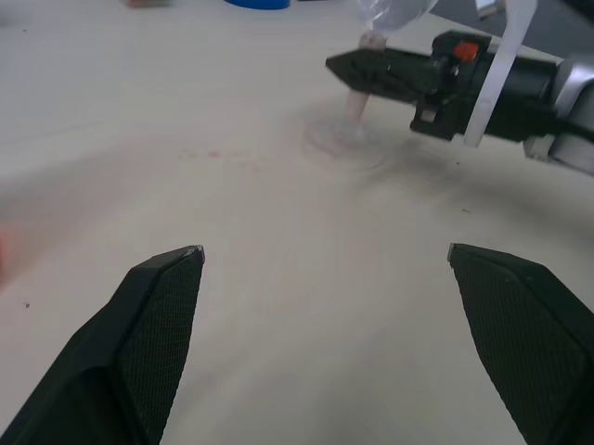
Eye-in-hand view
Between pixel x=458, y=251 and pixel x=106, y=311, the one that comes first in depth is pixel x=106, y=311.
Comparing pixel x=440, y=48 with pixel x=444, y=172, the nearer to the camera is pixel x=440, y=48.
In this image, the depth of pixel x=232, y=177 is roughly 253 mm.
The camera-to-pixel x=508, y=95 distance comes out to 213 mm.
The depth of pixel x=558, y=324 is 63 mm.
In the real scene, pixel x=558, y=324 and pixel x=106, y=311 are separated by 80 mm, point to point.
